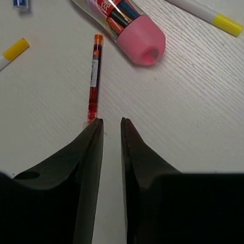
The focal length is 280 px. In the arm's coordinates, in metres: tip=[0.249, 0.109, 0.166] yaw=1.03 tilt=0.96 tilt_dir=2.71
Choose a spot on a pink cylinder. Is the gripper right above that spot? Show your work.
Pink cylinder: at (116, 8)
Going straight down, the gripper lands at: (140, 119)
Gap right in the image ≈ -0.020 m
Gap up in the image ≈ 0.107 m
Image right, in the arm's axes = (cos(yaw), sin(yaw)) = (cos(1.03), sin(1.03)) = (0.515, 0.857)
Image up, in the arm's axes = (-sin(yaw), cos(yaw)) = (-0.857, 0.515)
Move = gap right · image right + gap up · image up = -0.020 · (0.515, 0.857) + 0.107 · (-0.857, 0.515) = (-0.102, 0.038) m
New position = tip + move = (0.249, 0.109) + (-0.102, 0.038) = (0.147, 0.147) m
Distance to move = √((-0.102)² + 0.038²) = 0.109 m
Lined up (within 0.02 m)? 0.109 ≥ 0.02, so no
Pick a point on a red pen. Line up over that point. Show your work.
Red pen: at (94, 78)
Going straight down, the gripper lands at: (140, 119)
Gap right in the image ≈ -0.050 m
Gap up in the image ≈ 0.043 m
Image right, in the arm's axes = (cos(yaw), sin(yaw)) = (cos(1.03), sin(1.03)) = (0.515, 0.857)
Image up, in the arm's axes = (-sin(yaw), cos(yaw)) = (-0.857, 0.515)
Move = gap right · image right + gap up · image up = -0.050 · (0.515, 0.857) + 0.043 · (-0.857, 0.515) = (-0.063, -0.021) m
New position = tip + move = (0.249, 0.109) + (-0.063, -0.021) = (0.186, 0.088) m
Distance to move = √((-0.063)² + (-0.021)²) = 0.066 m
Already lined up (within 0.02 m)? 0.066 ≥ 0.02, so no
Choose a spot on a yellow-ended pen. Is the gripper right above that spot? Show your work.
Yellow-ended pen: at (191, 6)
Going straight down, the gripper lands at: (140, 119)
Gap right in the image ≈ 0.054 m
Gap up in the image ≈ 0.120 m
Image right, in the arm's axes = (cos(yaw), sin(yaw)) = (cos(1.03), sin(1.03)) = (0.515, 0.857)
Image up, in the arm's axes = (-sin(yaw), cos(yaw)) = (-0.857, 0.515)
Move = gap right · image right + gap up · image up = 0.054 · (0.515, 0.857) + 0.120 · (-0.857, 0.515) = (-0.075, 0.108) m
New position = tip + move = (0.249, 0.109) + (-0.075, 0.108) = (0.174, 0.217) m
Distance to move = √((-0.075)² + 0.108²) = 0.131 m
Lined up (within 0.02 m)? 0.131 ≥ 0.02, so no
